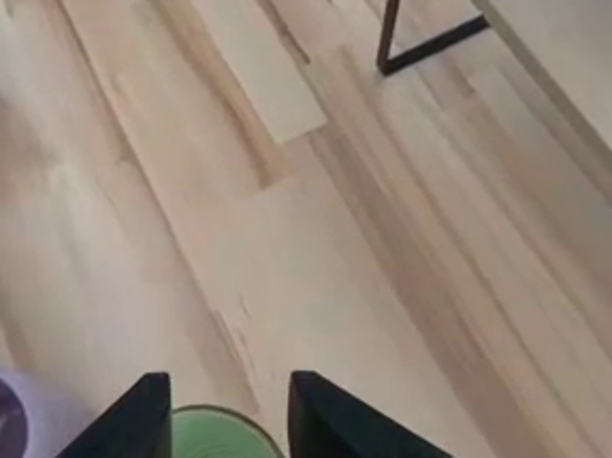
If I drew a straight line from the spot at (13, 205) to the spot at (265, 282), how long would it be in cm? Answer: 20.0 centimeters
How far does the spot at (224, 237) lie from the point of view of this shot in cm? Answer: 48.0 centimeters
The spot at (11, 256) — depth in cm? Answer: 47.8 centimeters
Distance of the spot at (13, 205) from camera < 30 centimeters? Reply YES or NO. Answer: NO
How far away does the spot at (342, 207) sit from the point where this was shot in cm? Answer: 48.7 centimeters
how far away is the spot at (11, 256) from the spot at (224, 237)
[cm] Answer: 15.8 centimeters
